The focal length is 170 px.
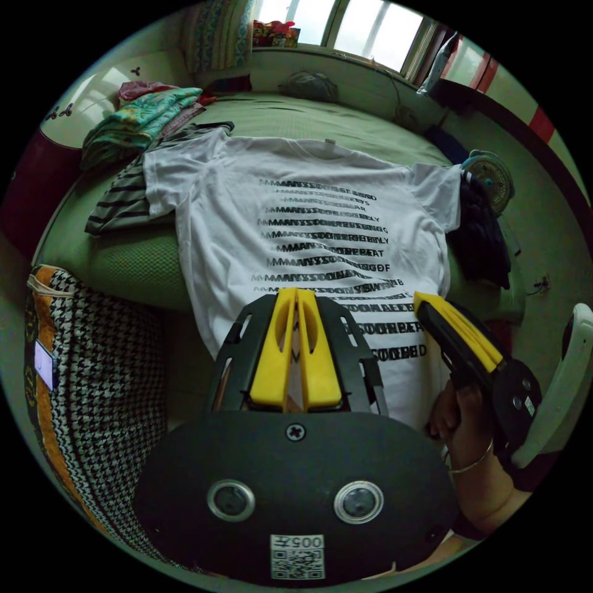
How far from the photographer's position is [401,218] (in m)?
0.35

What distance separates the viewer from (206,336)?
0.946 ft

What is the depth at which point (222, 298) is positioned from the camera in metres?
0.26

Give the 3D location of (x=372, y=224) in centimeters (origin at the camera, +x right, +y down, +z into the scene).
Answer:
(15.2, -16.0, 32.4)

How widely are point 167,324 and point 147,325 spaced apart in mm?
132

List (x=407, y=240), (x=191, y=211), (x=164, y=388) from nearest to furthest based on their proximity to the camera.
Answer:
(x=191, y=211) < (x=407, y=240) < (x=164, y=388)

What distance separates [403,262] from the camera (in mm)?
308

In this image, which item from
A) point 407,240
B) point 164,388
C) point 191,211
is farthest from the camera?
point 164,388

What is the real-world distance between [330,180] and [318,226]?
158 millimetres

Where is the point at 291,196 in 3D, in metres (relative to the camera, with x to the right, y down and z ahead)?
(-0.018, -0.216, 0.322)

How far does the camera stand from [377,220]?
331 mm

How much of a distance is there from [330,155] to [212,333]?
51.9 cm

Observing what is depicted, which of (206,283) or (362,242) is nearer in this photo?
(206,283)

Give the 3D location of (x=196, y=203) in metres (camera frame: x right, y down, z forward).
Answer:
(-0.195, -0.183, 0.261)

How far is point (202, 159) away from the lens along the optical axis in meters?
0.27

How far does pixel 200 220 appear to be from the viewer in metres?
0.26

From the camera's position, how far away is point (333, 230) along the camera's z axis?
0.31 m

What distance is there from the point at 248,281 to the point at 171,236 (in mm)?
182

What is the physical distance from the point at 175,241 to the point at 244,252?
0.14 metres

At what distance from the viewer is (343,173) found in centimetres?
36.3

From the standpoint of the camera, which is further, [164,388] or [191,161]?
[164,388]

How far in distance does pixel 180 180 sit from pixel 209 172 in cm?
6.5

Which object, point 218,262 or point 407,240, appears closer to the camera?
point 218,262
